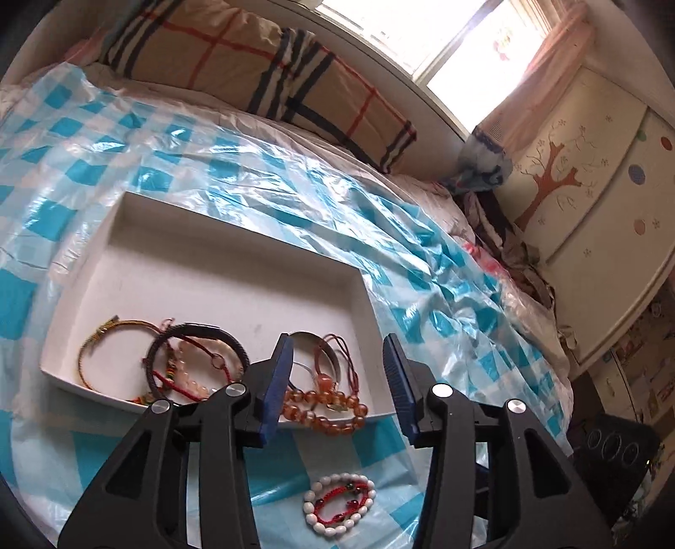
| the surface at x=222, y=212 distance from viewpoint | 30.8 cm. |
| depth separation the surface at x=199, y=418 to the surface at x=322, y=422 | 9.1 cm. |
| the surface at x=191, y=86 depth | 49.1 cm. |
| camera depth of the surface at x=508, y=83 | 90.3 cm. |
| the surface at x=531, y=395 depth from viewpoint | 40.9 cm. |
| Euclidean the surface at x=322, y=422–the surface at x=199, y=418 | 11.1 cm. |
| the surface at x=347, y=252 observed depth | 40.6 cm. |
